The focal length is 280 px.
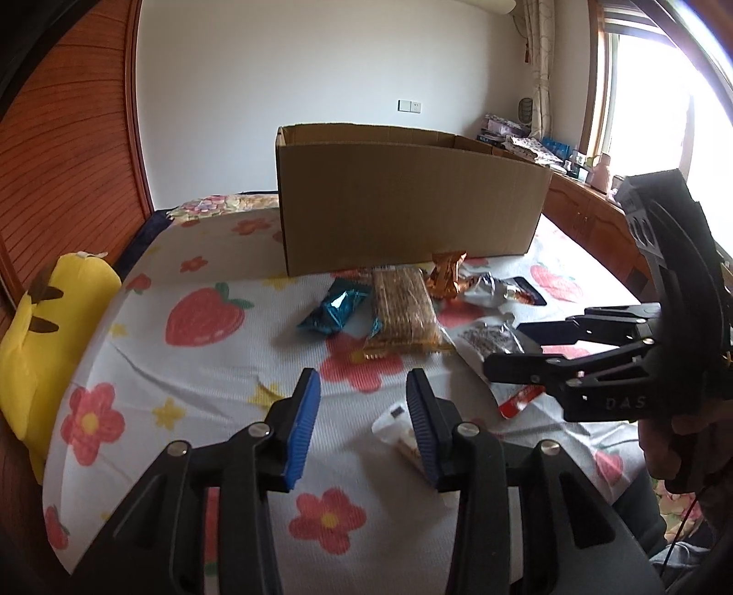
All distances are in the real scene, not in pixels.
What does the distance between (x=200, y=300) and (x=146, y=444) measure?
0.463 ft

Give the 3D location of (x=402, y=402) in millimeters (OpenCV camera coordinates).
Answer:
(23, 60, 163)

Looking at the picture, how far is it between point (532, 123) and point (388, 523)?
90.22 inches

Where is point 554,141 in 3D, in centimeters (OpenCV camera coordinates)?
(133.1, -114.0, 138.9)

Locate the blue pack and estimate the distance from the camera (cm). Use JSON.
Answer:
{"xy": [337, 307], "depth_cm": 20.2}

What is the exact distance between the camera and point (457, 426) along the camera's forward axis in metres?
0.07

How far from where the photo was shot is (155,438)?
123mm

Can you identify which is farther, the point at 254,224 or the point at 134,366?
the point at 254,224

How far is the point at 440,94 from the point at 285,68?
3.610ft

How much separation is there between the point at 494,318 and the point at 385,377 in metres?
0.12

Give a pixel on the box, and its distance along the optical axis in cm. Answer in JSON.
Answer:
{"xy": [403, 206], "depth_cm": 24.0}

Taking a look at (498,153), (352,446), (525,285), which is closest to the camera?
(352,446)

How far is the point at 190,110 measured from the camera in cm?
126.4

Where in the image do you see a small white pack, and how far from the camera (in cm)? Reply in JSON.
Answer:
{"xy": [399, 435], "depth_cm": 14.6}

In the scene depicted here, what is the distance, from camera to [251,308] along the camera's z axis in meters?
0.22

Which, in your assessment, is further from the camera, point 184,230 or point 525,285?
point 184,230

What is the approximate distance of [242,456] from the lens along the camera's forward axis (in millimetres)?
64

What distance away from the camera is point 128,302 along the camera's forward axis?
8.31 inches

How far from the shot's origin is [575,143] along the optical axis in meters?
1.28

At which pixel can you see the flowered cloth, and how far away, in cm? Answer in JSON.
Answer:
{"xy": [206, 375], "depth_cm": 16.6}

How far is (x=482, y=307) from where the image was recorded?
0.24m
